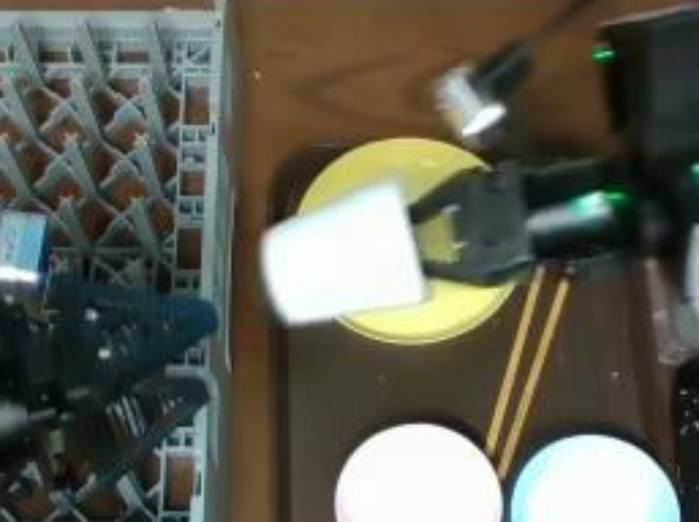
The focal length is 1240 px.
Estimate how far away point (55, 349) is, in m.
0.566
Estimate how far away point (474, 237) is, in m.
0.722
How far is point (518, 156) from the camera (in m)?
0.688
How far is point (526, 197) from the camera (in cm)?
68.7
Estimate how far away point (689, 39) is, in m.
0.657
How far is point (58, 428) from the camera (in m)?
0.578
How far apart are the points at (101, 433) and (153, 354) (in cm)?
10.5
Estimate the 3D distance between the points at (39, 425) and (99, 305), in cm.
6.5
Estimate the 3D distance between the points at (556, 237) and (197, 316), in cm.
23.0
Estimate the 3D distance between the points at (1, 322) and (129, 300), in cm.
6.0
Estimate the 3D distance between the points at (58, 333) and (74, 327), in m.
0.012
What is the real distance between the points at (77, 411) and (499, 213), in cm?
29.7
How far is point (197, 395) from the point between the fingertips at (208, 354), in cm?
4.5
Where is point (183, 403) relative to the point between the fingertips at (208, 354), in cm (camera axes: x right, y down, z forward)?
-1.7, 2.5, 3.6
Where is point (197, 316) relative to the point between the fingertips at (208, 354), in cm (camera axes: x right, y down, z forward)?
-0.1, -1.6, -4.6
